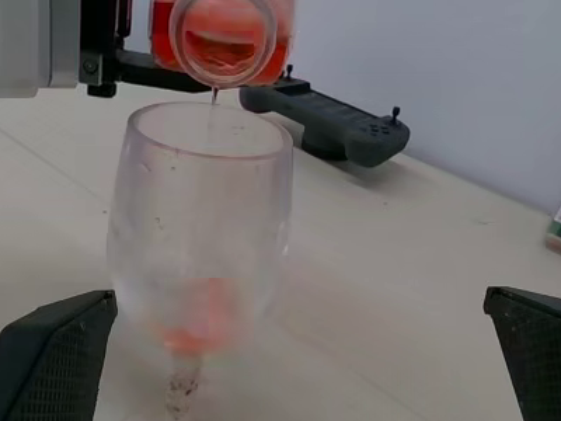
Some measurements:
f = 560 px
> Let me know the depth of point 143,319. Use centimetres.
19.6cm or so.
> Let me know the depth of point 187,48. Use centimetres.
20.2cm or so.
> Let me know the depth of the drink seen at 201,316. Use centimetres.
19.2cm or so.
